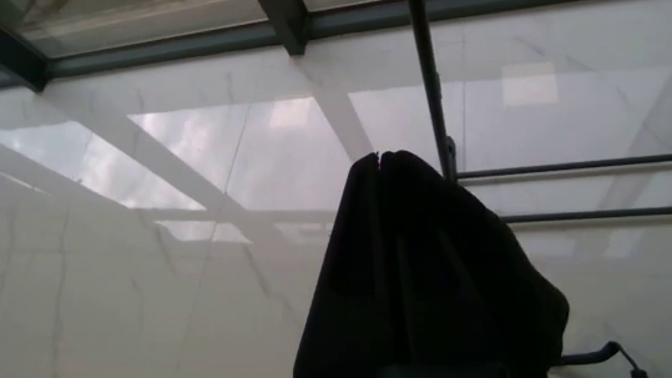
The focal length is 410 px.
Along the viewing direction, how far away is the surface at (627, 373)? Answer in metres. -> Measured from the camera, the surface at (627, 373) is 0.88 m away.
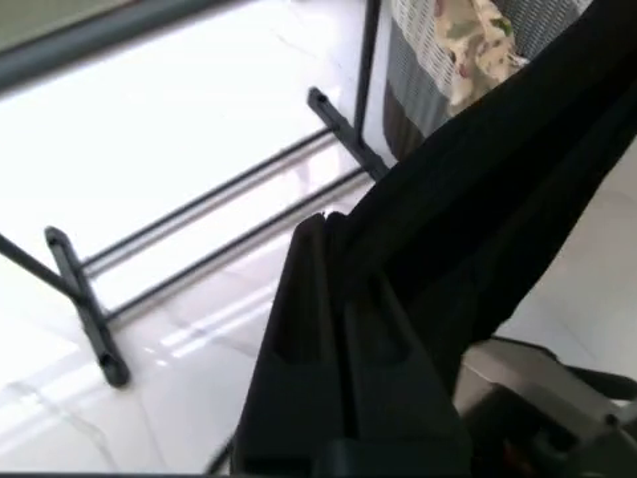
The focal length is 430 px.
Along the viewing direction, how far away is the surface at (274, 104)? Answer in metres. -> Measured from the camera, the surface at (274, 104) is 1.16 m away.
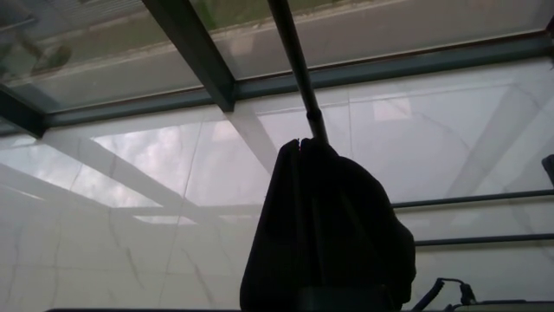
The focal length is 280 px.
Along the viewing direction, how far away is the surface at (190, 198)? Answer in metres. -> Measured from the camera, the surface at (190, 198) is 1.36 m away.
